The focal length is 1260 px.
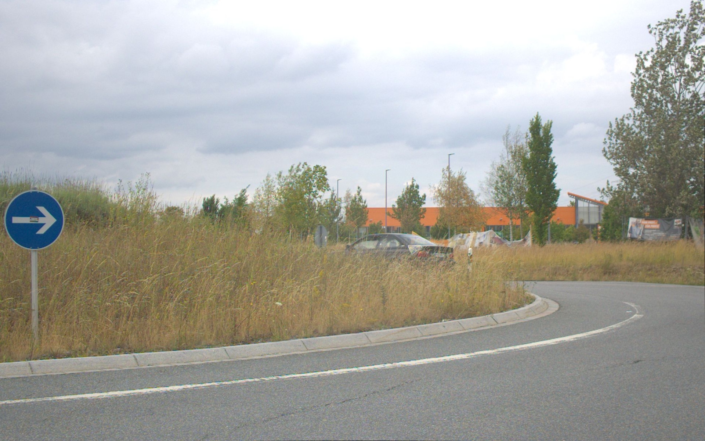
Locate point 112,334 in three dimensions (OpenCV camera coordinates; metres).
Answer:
(-2.39, 1.18, 12.66)

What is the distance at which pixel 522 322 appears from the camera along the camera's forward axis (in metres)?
16.6

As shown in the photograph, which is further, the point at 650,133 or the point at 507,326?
the point at 650,133

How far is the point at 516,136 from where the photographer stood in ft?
255

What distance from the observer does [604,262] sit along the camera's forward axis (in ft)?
133

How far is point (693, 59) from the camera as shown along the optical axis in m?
50.7

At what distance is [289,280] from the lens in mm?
17403

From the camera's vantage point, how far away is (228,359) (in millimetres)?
12190

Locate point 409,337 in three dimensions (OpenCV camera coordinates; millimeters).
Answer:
(668, 1346, 14098)

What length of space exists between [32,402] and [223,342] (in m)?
3.53

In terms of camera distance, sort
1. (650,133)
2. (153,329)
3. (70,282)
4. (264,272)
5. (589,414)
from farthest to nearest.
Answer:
(650,133)
(264,272)
(70,282)
(153,329)
(589,414)

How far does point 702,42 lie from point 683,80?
1721mm

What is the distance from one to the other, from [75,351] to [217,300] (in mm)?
1676

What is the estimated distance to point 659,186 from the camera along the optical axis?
5077 cm

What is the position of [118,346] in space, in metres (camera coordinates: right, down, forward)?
(-2.27, 1.27, 12.28)

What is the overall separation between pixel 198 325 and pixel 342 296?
278 cm

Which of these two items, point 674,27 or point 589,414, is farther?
point 674,27

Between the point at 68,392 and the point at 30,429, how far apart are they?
164 centimetres

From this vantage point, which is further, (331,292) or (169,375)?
(331,292)

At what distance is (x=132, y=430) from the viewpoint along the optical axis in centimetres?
832

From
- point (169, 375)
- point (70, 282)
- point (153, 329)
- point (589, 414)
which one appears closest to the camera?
point (589, 414)

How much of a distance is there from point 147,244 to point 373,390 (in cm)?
852

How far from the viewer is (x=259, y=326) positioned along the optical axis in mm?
13244
